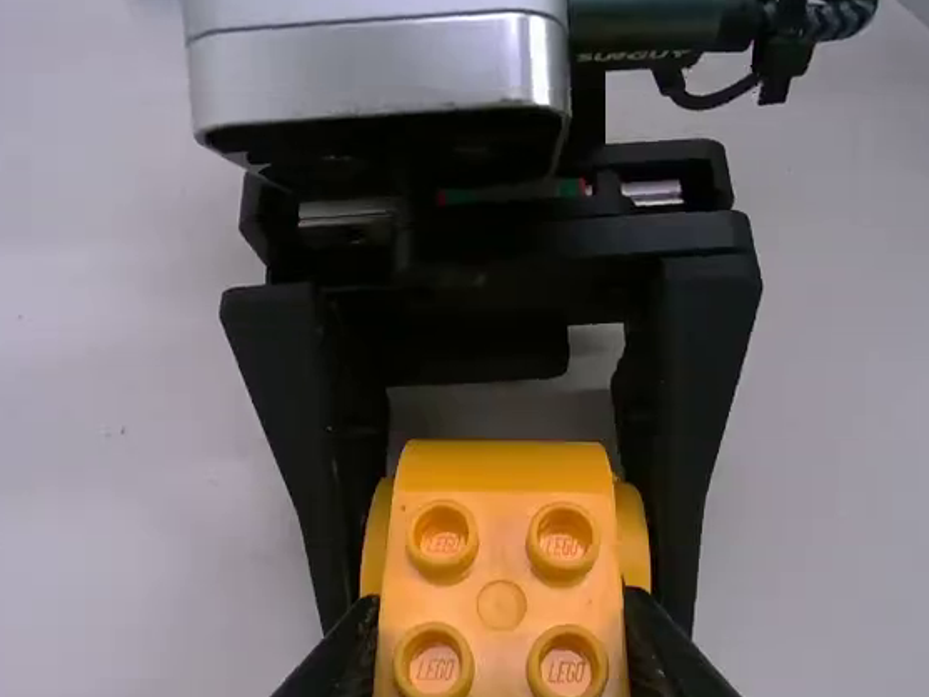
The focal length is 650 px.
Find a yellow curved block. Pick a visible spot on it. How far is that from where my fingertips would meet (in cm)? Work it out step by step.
Where the fingertips would meet: pixel (502, 627), depth: about 9.5 cm
Yellow curved block: pixel (502, 547), depth: about 9.0 cm
Forward = object depth - fingertip depth = 9.0 - 9.5 = -0.5 cm
Right of the fingertips: about 0.0 cm
Down from the fingertips: about -1.3 cm
Straight-line distance = sqrt(forward^2 + right^2 + down^2) = sqrt((-0.5)^2 + 0.0^2 + (-1.3)^2) = 1.4 cm
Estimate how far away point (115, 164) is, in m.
0.265
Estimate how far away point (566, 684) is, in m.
0.081
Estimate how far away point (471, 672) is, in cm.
8.0
